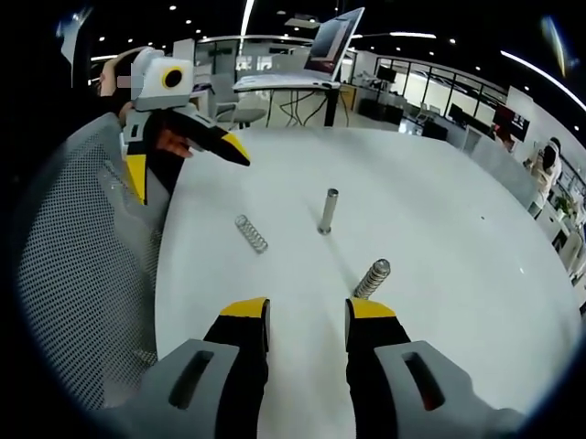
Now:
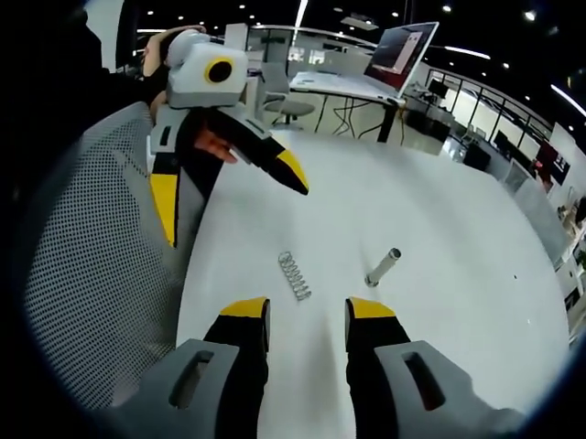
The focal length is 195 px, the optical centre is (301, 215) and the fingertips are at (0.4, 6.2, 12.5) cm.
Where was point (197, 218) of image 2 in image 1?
[163, 211]
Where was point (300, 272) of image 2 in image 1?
[257, 231]
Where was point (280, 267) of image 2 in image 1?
[239, 229]
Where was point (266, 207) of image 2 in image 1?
[222, 188]
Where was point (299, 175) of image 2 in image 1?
[240, 149]
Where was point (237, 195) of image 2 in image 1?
[197, 184]
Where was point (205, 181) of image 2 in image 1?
[169, 179]
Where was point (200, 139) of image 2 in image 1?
[160, 139]
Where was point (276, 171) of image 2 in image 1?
[223, 151]
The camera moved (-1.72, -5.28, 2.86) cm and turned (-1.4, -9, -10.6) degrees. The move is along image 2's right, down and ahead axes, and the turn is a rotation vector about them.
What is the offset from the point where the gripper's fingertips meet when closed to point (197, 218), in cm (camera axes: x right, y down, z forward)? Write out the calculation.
In image 1: (163, 211)
Lens distortion: too large to triangulate
Depth ≈ 23.6 cm
Right of the camera ≈ -14.0 cm
Down from the camera ≈ 0.4 cm
Offset = (right, down, depth) - fingertips = (-14.0, 0.4, 23.6) - (0.4, 6.2, 12.5) = (-14.4, -5.8, 11.1) cm
Between the fingers? no
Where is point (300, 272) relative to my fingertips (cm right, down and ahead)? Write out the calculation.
In image 1: (257, 231)
Lens distortion: small
Corrected for the turn = (257, 231) rotated by (1.4, 9, 10.6) degrees = (287, 221)
Disparity in y = 221 - 272 = -51 px
Pixels from centre = 221 - 215 = 6 px
Depth = (focal length · move down - pixels from centre · move ahead) / disparity = (195 · (-5.28) - 6 · 2.86) / (-51) = (-1029.6 - 17.16) / (-51) = -1046.76 / (-51) = 20.5 cm
Right of the camera ≈ 0.0 cm
Down from the camera ≈ 6.2 cm
Offset = (right, down, depth) - fingertips = (0.0, 6.2, 20.5) - (0.4, 6.2, 12.5) = (-0.4, 0.0, 8.0) cm
Between the fingers? no
